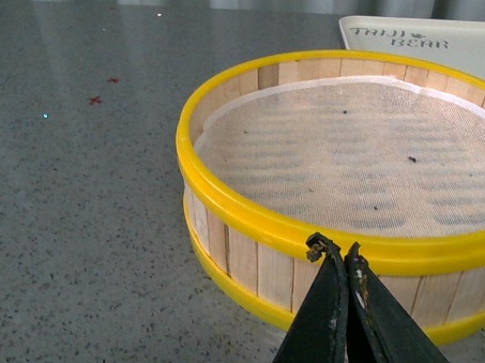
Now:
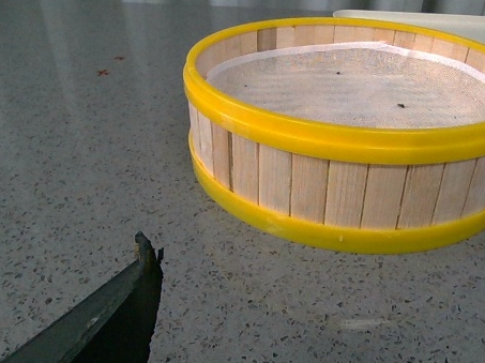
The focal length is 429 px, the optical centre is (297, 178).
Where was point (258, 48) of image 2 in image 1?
[259, 86]
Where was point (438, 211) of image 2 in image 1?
[453, 311]
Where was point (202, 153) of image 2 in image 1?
[197, 228]
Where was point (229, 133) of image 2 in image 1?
[225, 225]
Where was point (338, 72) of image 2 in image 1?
[345, 110]
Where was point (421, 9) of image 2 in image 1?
[432, 12]
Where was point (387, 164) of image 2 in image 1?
[399, 274]
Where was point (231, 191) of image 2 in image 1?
[229, 276]
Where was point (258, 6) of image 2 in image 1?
[261, 9]
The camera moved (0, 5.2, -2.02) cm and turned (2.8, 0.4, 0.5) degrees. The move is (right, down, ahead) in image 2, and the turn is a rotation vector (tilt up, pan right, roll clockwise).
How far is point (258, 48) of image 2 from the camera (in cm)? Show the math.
Match in image 1: (259, 86)
Lens distortion: small
Without the rotation = (259, 86) rotated by (-2.8, -0.4, -0.5) degrees = (256, 108)
Parallax in y = 108 − 48 = 60 px
Pixels from centre = 108 − 178 = -70 px
Depth = (focal length × move down − pixels from centre × move ahead) / parallax = (429 × 5.2 − (-70) × (-2.02)) / 60 = (2230.8 − 141.4) / 60 = 2089.4 / 60 = 34.8 cm
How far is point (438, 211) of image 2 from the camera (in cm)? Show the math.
Match in image 1: (453, 311)
Lens distortion: small
Without the rotation = (453, 311) rotated by (-2.8, -0.4, -0.5) degrees = (453, 333)
Parallax in y = 333 − 211 = 122 px
Pixels from centre = 333 − 178 = 155 px
Depth = (focal length × move down − pixels from centre × move ahead) / parallax = (429 × 5.2 − 155 × (-2.02)) / 122 = (2230.8 − (-313.1)) / 122 = 2543.9 / 122 = 20.9 cm
